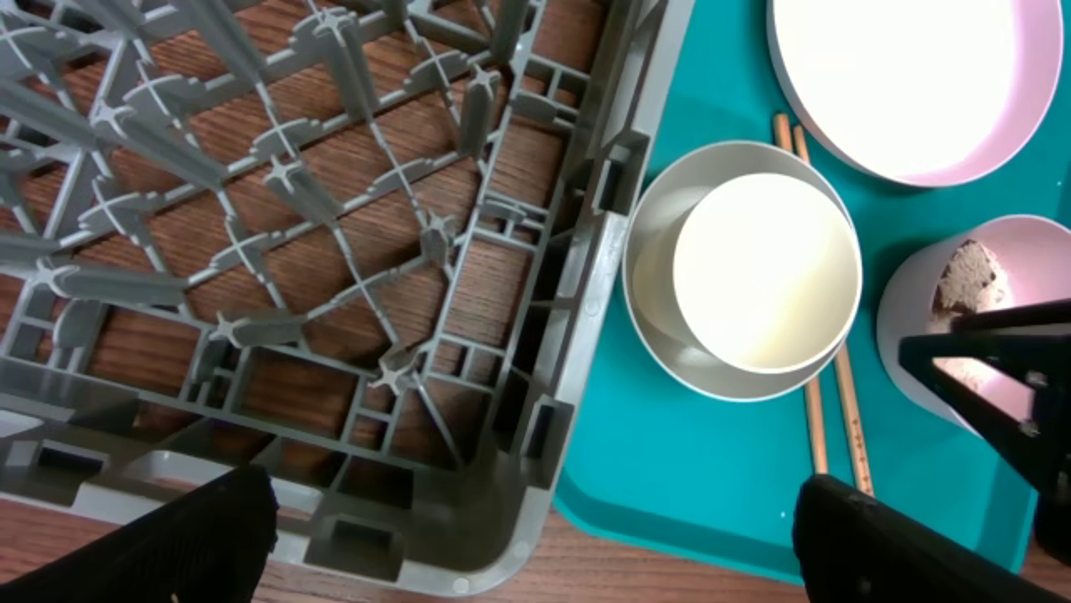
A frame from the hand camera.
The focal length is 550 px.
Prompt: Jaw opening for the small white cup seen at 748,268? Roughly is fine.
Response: About 8 cm.

